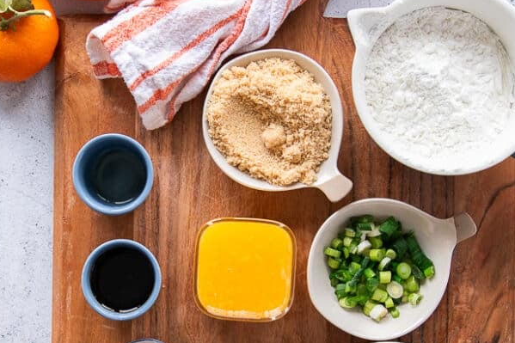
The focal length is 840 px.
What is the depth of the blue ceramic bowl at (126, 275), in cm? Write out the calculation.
Edges: (121, 239), (121, 321)
Actual size ≈ 5.6 cm
Size in the image = 321 - 239 = 82 px
Depth = focal length · actual size / size in the image = 840 · 5.6 / 82 = 57.4 cm
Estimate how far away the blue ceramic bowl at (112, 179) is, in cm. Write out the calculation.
Edges: (112, 133), (112, 215)
Actual size ≈ 5.7 cm
Size in the image = 215 - 133 = 82 px
Depth = focal length · actual size / size in the image = 840 · 5.7 / 82 = 58.4 cm
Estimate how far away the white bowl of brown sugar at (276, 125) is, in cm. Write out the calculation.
Edges: (276, 49), (276, 191)
Actual size ≈ 9.7 cm
Size in the image = 191 - 49 = 142 px
Depth = focal length · actual size / size in the image = 840 · 9.7 / 142 = 57.4 cm
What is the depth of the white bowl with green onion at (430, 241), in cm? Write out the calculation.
Edges: (314, 237), (472, 237)
Actual size ≈ 11.1 cm
Size in the image = 472 - 314 = 158 px
Depth = focal length · actual size / size in the image = 840 · 11.1 / 158 = 59.0 cm
